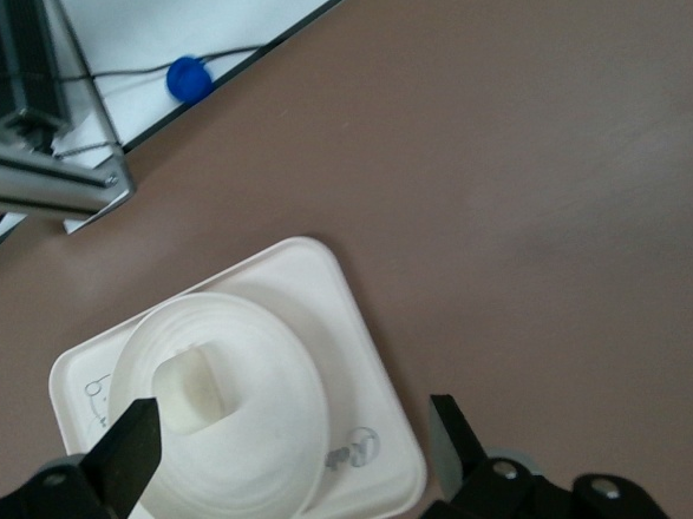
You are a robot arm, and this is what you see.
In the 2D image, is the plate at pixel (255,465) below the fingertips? Yes.
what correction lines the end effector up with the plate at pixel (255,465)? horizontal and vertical It needs 4.3 cm left and 14.6 cm down.
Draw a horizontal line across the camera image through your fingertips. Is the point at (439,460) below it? Yes.
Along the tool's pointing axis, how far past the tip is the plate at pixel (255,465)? The plate at pixel (255,465) is 18.6 cm ahead.
